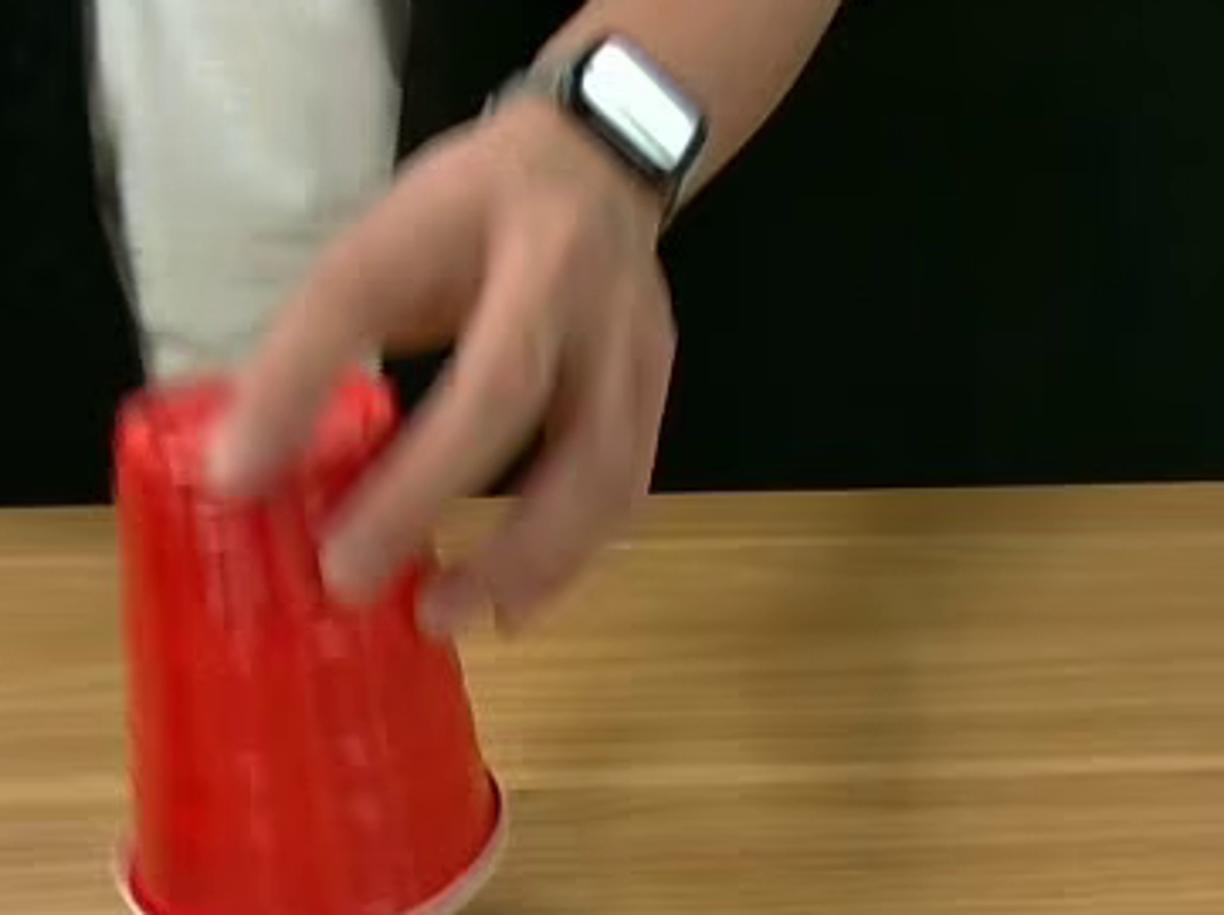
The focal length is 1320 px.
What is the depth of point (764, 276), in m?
0.805
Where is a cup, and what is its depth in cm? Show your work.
Position in the image: (317, 801)
Edges: (132, 677), (460, 674)
Size in pixels = sqrt((460 - 132)**2 + (677 - 674)**2) = 328 px
Physical size ~ 7.8 cm
Depth = focal length * physical size / size in pixels = 1320 * 7.8 / 328 = 31.4 cm
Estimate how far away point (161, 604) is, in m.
0.297
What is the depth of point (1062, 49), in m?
0.777
